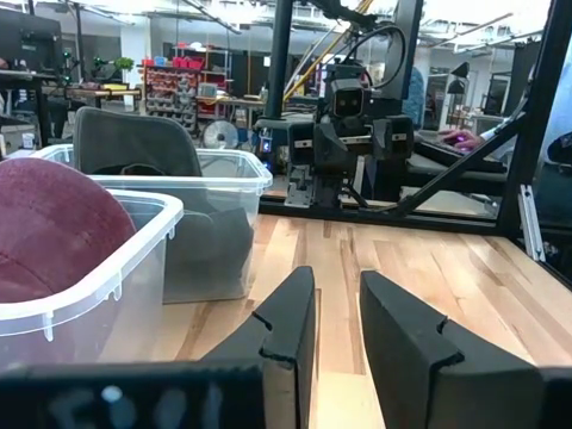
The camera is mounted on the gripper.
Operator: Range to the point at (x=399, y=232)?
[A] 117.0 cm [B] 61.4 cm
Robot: [B] 61.4 cm
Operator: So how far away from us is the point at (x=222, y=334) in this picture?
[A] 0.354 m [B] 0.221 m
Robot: [A] 0.354 m
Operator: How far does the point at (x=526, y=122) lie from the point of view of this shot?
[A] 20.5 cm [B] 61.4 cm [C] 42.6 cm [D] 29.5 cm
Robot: [B] 61.4 cm
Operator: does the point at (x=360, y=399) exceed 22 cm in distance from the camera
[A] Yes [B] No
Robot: [A] Yes
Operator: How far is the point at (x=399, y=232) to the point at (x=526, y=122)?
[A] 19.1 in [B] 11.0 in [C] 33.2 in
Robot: [B] 11.0 in
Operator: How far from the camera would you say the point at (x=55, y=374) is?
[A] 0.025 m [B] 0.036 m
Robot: [B] 0.036 m
